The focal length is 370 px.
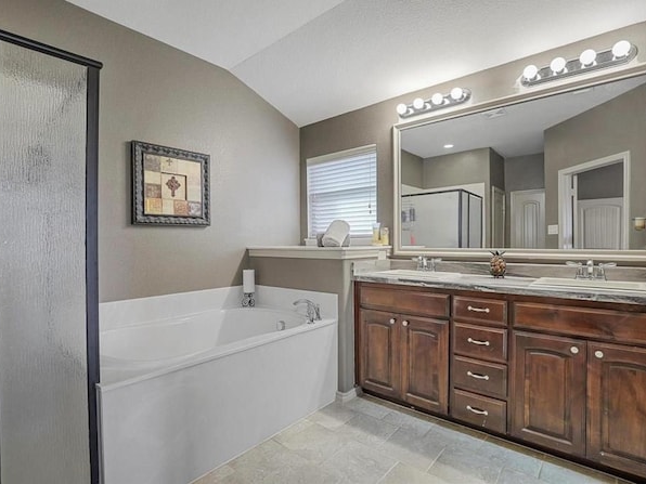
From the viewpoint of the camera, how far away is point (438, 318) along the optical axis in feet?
7.73

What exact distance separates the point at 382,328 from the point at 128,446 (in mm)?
1657

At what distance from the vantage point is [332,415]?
8.16 feet

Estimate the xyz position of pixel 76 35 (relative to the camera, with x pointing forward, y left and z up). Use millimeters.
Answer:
(2313, 1572, 1319)

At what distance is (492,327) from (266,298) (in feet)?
6.06

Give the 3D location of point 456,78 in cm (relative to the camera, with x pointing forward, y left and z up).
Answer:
(284, -102, 125)

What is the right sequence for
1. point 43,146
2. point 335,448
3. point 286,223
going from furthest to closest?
1. point 286,223
2. point 335,448
3. point 43,146

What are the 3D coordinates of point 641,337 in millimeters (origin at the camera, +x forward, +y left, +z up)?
(1722, -1459, -438)

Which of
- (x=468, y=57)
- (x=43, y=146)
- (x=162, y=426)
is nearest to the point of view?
(x=43, y=146)

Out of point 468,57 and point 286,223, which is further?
point 286,223

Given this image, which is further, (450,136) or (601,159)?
(450,136)

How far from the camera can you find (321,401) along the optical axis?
2.58 metres

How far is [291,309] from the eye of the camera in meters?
3.06

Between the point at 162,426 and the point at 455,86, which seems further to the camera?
the point at 455,86

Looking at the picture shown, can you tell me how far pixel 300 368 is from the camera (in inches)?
95.0

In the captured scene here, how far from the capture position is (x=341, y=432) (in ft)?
7.42

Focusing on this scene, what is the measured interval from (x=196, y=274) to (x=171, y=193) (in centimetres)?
68

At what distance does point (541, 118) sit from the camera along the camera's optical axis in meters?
2.48

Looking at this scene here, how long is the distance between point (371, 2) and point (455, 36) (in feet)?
2.00

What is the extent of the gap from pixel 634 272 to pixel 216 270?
2889 mm

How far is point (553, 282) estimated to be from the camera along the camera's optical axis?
2154 mm

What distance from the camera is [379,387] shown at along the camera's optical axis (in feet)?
8.65

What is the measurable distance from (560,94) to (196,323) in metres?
3.06
